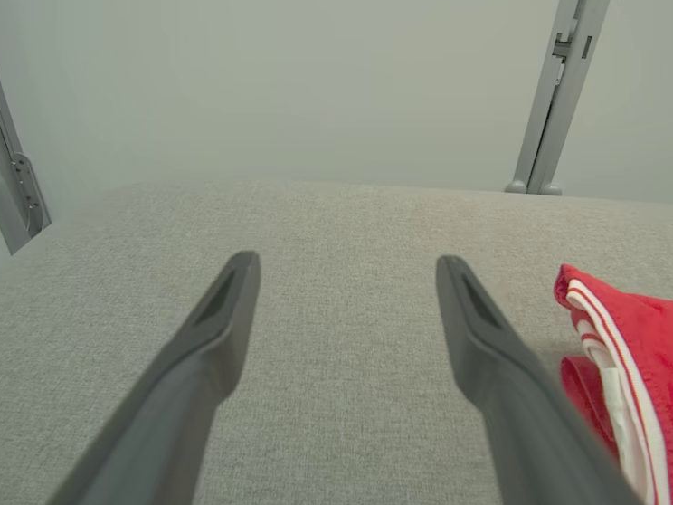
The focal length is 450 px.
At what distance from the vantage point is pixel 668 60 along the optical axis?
27.82 inches

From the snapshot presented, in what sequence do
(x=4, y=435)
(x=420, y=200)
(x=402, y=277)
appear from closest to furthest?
(x=4, y=435) < (x=402, y=277) < (x=420, y=200)

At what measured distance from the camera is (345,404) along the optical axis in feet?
0.802

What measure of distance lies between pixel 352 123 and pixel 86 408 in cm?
66.4

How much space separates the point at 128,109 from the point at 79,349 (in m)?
0.653

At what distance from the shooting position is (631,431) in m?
0.193

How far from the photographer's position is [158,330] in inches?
11.30

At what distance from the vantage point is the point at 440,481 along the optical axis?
0.213m

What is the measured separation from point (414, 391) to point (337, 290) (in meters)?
0.096

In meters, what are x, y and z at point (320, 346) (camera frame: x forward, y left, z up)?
(0.277, 0.010, -0.058)

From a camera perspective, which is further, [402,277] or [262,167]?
[262,167]

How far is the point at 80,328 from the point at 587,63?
2.673ft

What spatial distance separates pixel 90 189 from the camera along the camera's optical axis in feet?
2.919

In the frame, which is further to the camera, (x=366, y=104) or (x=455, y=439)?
(x=366, y=104)

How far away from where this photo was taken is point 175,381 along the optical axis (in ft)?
0.232

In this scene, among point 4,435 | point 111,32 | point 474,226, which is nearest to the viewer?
point 4,435

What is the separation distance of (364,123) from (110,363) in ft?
2.095

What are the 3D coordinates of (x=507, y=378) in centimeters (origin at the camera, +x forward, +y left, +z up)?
(7.6, -3.0, -2.2)

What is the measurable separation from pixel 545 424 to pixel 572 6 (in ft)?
2.670

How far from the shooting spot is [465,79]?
0.748 m

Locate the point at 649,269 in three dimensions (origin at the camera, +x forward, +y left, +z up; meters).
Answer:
(0.356, -0.255, -0.014)

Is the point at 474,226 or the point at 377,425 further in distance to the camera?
the point at 474,226

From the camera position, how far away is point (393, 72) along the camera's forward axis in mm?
745
